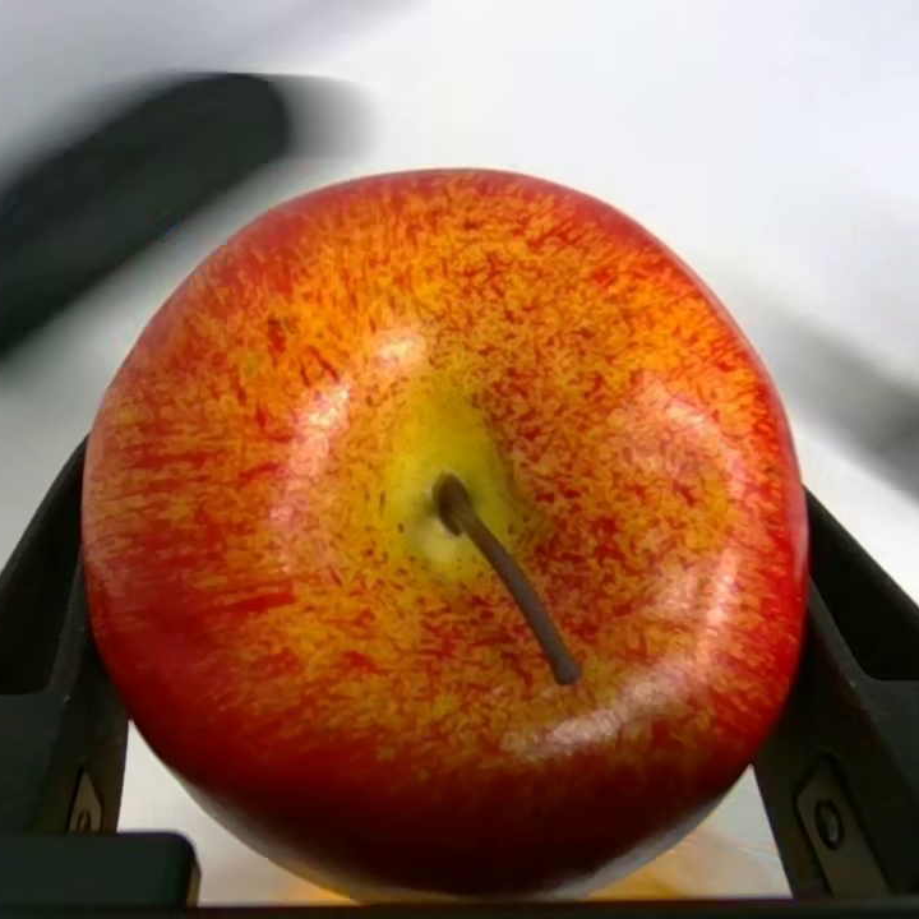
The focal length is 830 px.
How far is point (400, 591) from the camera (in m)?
0.069
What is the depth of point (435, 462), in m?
0.073
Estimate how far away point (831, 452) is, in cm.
32.7
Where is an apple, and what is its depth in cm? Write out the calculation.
Location: (443, 374)
Edges: (82, 532), (804, 532)
Size in pixels = 804 - 82 = 722 px
Real size ≈ 6.6 cm
Depth = focal length × real size / size in pixels = 830 × 6.6 / 722 = 7.6 cm
